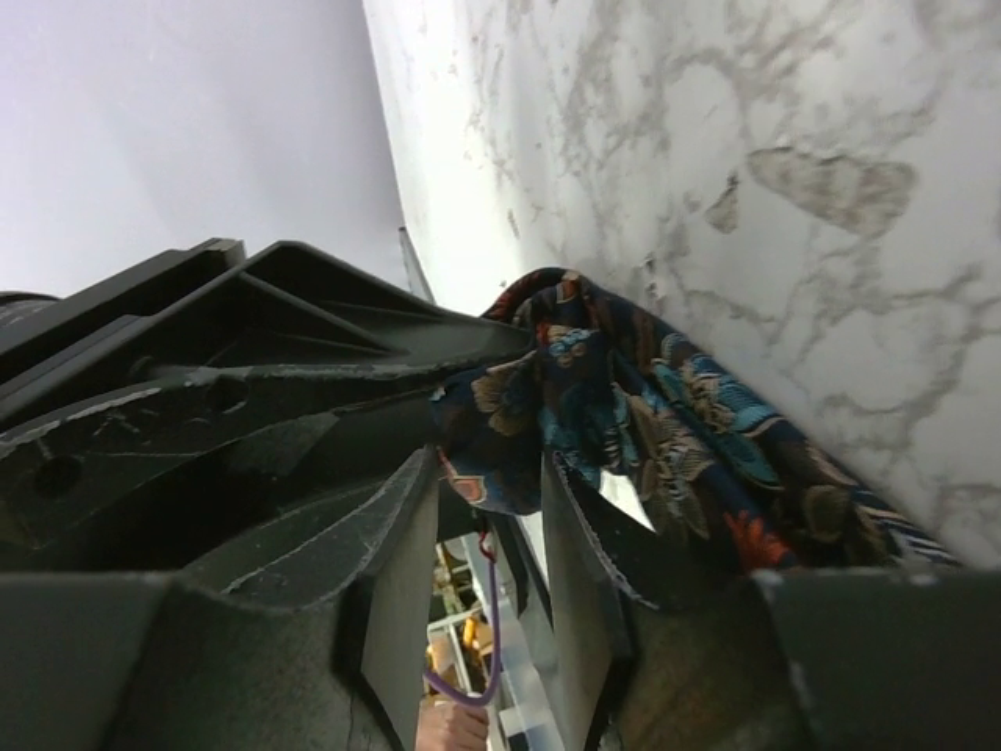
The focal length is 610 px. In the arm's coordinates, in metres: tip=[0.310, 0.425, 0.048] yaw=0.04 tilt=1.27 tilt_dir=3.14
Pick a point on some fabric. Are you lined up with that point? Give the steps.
Fabric: pixel (613, 391)
Where the gripper would land if lowered vertically: (489, 462)
Offset right in the image ~ 0.002 m
Offset up in the image ~ 0.017 m
Image right, in the arm's axes = (cos(yaw), sin(yaw)) = (cos(0.04), sin(0.04)) = (0.999, 0.040)
Image up, in the arm's axes = (-sin(yaw), cos(yaw)) = (-0.040, 0.999)
Move = offset right * image right + offset up * image up = 0.002 * (0.999, 0.040) + 0.017 * (-0.040, 0.999) = (0.001, 0.017) m
New position = tip + move = (0.310, 0.425) + (0.001, 0.017) = (0.311, 0.442) m
Length of the move = sqrt(0.001**2 + 0.017**2) = 0.017 m
Lined up (within 0.02 m)? 0.017 < 0.02, so yes
